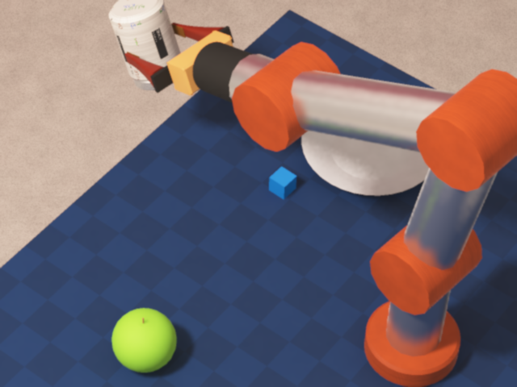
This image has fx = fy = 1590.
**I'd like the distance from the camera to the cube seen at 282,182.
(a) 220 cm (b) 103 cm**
(a)

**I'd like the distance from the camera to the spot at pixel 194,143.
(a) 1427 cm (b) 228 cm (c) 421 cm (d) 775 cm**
(b)

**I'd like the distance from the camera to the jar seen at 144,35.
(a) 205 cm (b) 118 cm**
(a)

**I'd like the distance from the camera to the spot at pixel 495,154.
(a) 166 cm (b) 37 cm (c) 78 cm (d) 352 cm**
(a)

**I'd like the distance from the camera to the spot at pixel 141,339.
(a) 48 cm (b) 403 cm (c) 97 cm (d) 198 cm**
(d)

